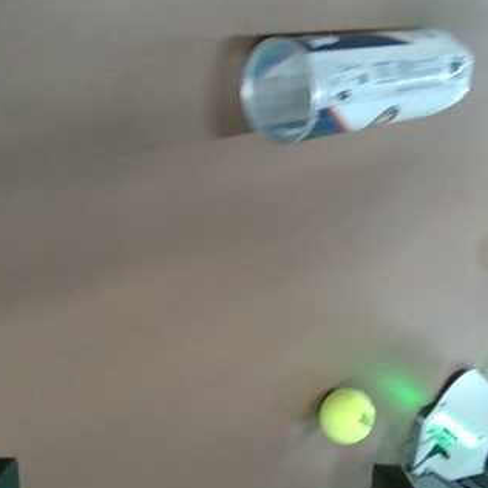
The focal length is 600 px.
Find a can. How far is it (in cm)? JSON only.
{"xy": [355, 84], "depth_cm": 42.5}
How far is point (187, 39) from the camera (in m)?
0.403
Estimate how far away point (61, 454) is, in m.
0.495
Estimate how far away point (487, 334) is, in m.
1.040
